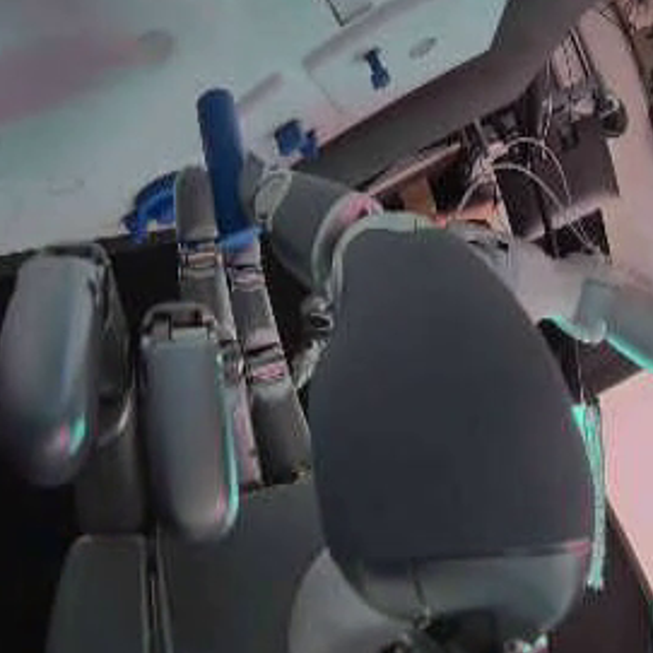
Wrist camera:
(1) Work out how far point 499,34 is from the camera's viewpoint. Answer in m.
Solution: approx. 0.240 meters
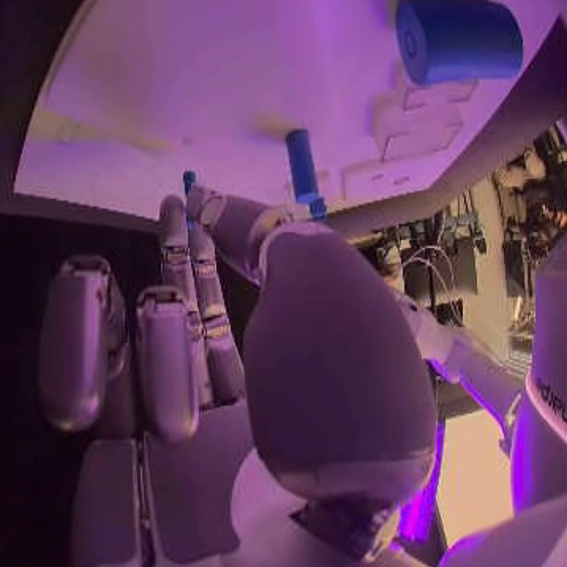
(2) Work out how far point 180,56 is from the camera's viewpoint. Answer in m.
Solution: approx. 0.066 meters
